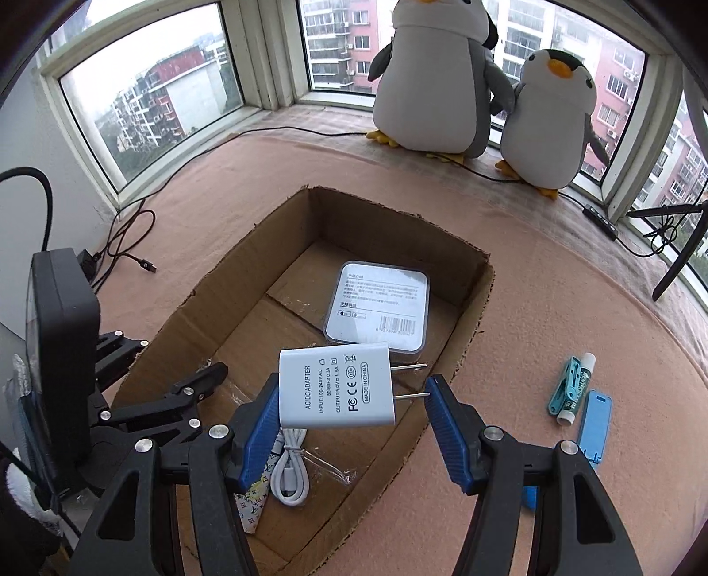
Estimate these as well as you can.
Depth of the spot at pixel x=270, y=130 from the viewer?
16.8 inches.
The spot at pixel x=304, y=335 or the spot at pixel x=478, y=430, which one's closer?
The spot at pixel x=478, y=430.
Can you tell if the spot at pixel x=417, y=288 is closer to the camera than the spot at pixel x=571, y=283?
Yes.
Please report the distance between the lens and the spot at pixel x=323, y=223.
9.7 inches.
Straight-line distance, the spot at pixel x=323, y=223 to the spot at pixel x=131, y=234?
13.1 inches.
What depth would a depth sensor at the camera report for the spot at pixel x=131, y=234?
12.4 inches.
What's the length of the vector from the spot at pixel x=417, y=288 to the spot at pixel x=270, y=130?
17.7 inches.
